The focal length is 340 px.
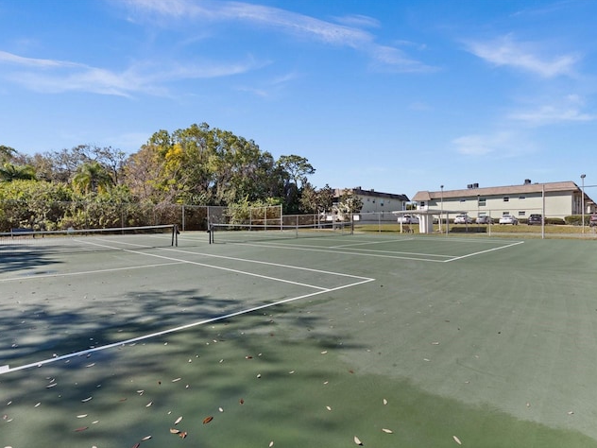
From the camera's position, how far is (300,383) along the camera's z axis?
114 inches

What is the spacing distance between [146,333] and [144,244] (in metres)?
14.9

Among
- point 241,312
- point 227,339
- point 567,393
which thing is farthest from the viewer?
point 241,312

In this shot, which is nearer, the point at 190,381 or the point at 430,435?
the point at 430,435

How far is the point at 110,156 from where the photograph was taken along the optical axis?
132 ft

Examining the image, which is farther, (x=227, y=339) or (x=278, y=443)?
(x=227, y=339)

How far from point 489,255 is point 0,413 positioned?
13.5 m

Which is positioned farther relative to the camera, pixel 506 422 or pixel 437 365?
pixel 437 365

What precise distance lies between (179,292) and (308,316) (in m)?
2.81

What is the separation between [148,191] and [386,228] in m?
25.7

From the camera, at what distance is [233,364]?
10.7ft

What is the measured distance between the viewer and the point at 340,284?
278 inches

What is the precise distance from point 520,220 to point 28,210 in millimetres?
50009

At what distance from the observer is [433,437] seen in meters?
2.19

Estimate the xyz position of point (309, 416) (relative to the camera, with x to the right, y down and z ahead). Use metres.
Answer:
(0.08, 1.38, 2.42)

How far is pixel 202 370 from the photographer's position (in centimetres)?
315

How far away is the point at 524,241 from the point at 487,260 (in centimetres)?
1045

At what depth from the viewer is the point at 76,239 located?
2070 centimetres

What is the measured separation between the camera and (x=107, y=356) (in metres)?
3.45

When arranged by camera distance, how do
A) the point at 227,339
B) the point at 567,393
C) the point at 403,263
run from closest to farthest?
1. the point at 567,393
2. the point at 227,339
3. the point at 403,263

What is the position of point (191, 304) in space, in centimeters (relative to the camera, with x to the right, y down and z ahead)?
(-174, 131, 546)

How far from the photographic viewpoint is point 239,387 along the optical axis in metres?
2.82

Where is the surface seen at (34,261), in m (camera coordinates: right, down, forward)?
(-8.33, 1.18, 10.63)
